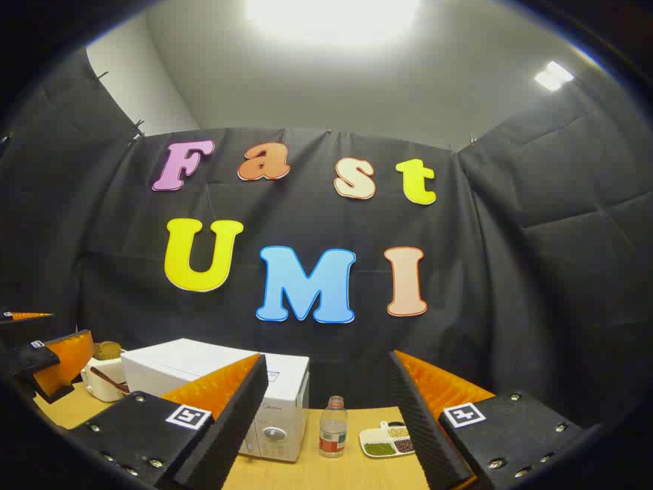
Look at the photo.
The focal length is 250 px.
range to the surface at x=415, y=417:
76 mm
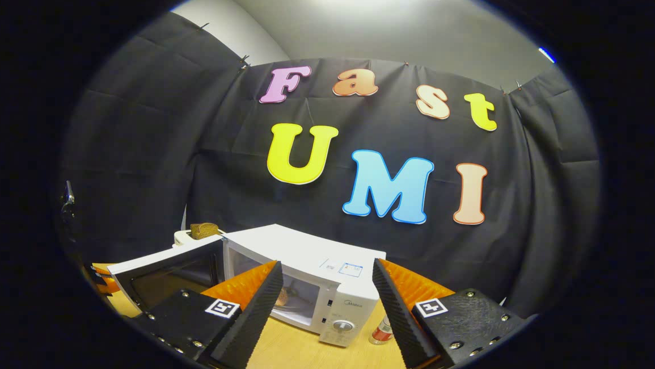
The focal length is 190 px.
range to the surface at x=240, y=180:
863 mm
